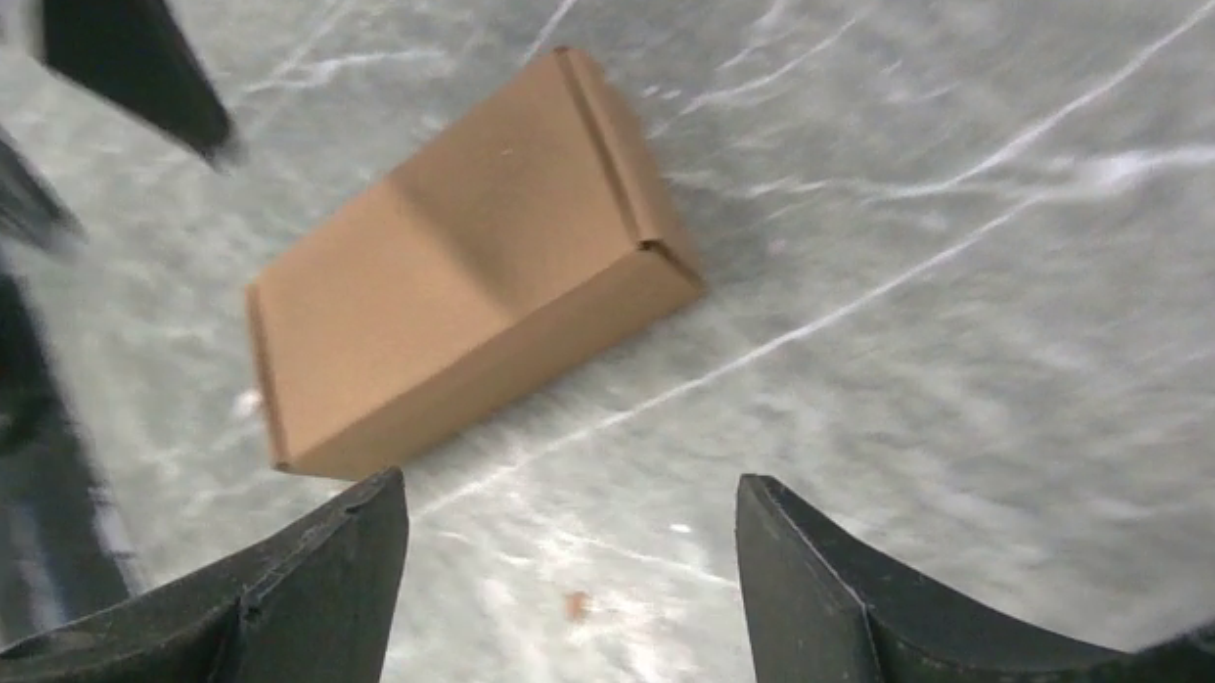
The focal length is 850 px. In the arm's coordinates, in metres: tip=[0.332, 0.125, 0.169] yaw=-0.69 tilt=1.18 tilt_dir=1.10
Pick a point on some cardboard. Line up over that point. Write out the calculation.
Cardboard: at (505, 257)
Spot straight below the gripper: (810, 551)
Error right in the image: about -0.090 m
Error up in the image: about 0.103 m
Image right, in the arm's axes = (cos(yaw), sin(yaw)) = (cos(-0.69), sin(-0.69)) = (0.771, -0.637)
Image up, in the arm's axes = (-sin(yaw), cos(yaw)) = (0.637, 0.771)
Move = error right * image right + error up * image up = -0.090 * (0.771, -0.637) + 0.103 * (0.637, 0.771) = (-0.004, 0.137) m
Goal = tip + move = (0.332, 0.125) + (-0.004, 0.137) = (0.328, 0.262) m
Distance to move = sqrt((-0.004)^2 + 0.137^2) = 0.137 m
Lined up to begin with (within 0.02 m)? 0.137 >= 0.02, so no
